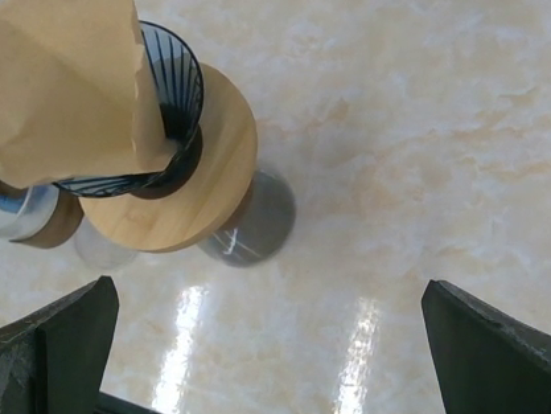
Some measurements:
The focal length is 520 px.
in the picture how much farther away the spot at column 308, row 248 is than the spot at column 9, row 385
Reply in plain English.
Estimated 12.9 in.
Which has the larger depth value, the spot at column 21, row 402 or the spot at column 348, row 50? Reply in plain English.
The spot at column 348, row 50, it's more distant.
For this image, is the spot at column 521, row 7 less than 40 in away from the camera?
Yes
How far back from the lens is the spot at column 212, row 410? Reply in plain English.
16.0 in, roughly.
